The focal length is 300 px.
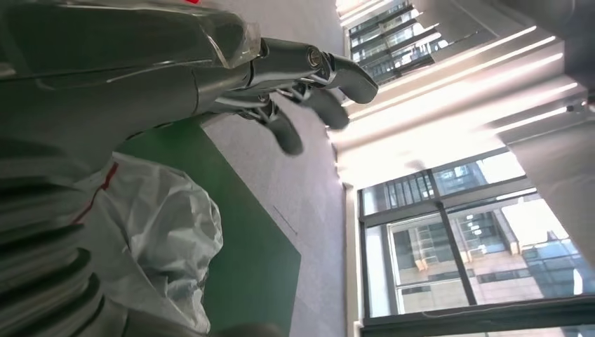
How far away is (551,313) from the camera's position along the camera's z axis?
158.8 cm

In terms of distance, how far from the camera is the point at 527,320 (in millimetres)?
1634
